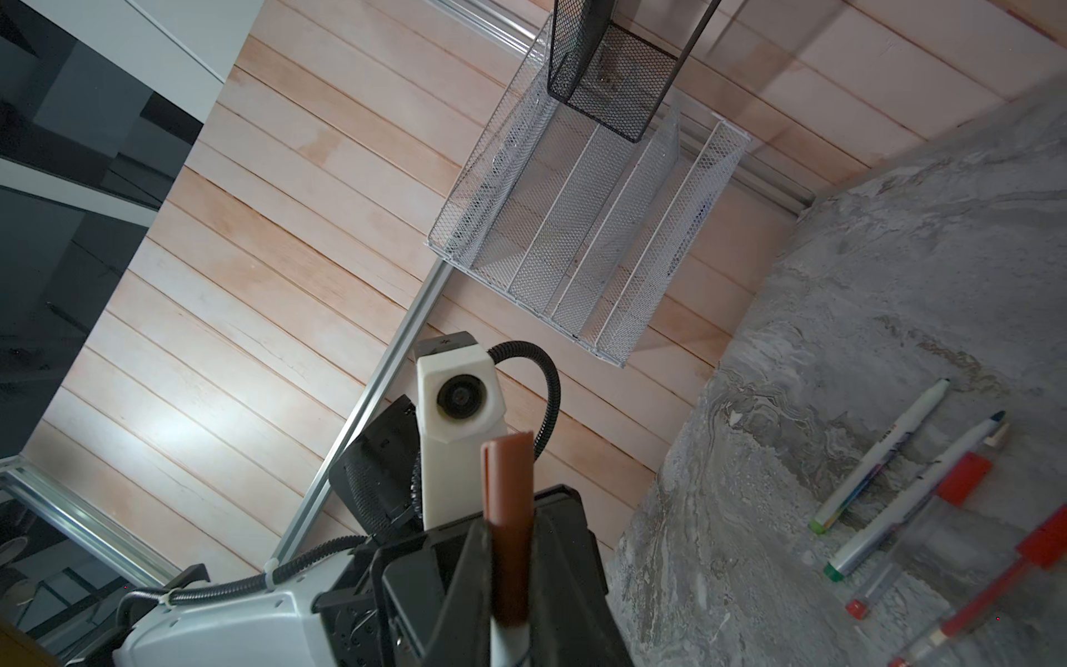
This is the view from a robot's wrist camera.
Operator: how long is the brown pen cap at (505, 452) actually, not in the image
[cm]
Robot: approximately 4.0 cm
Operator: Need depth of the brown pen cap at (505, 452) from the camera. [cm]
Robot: approximately 8.2 cm
